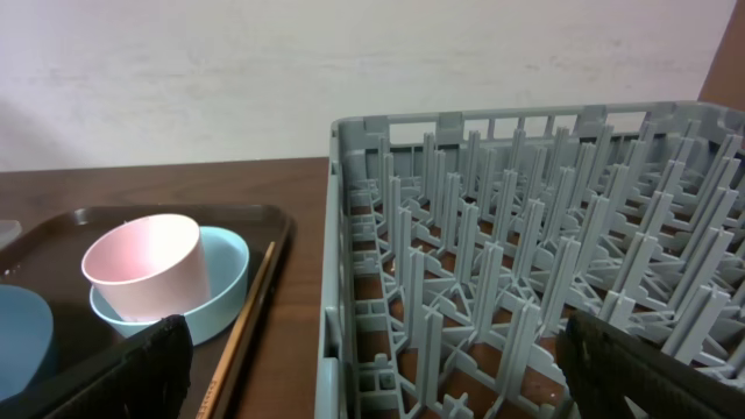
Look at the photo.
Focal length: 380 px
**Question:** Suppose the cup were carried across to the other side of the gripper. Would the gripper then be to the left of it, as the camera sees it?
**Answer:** yes

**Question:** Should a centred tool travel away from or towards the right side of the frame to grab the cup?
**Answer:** away from

